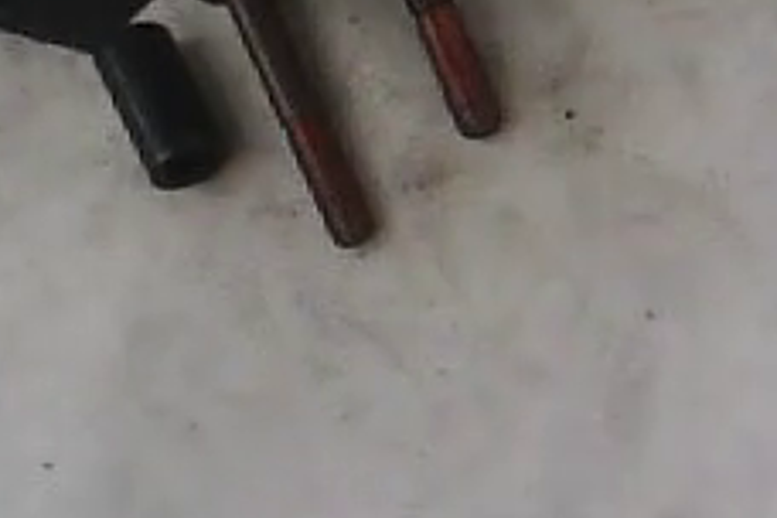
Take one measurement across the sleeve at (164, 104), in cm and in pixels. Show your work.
True size ~ 1.9 cm
Edge pixels: (123, 125), (202, 86)
Apparent size = sqrt((202 - 123)**2 + (125 - 86)**2) = 88 px
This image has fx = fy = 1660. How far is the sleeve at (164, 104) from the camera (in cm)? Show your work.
Depth = focal length * true size / apparent size = 1660 * 1.9 / 88 = 35.8 cm
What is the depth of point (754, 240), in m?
0.319
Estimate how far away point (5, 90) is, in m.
0.394
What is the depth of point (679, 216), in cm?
32.5
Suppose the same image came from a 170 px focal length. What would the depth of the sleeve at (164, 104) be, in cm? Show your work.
Depth = focal length * true size / apparent size = 170 * 1.9 / 88 = 3.7 cm
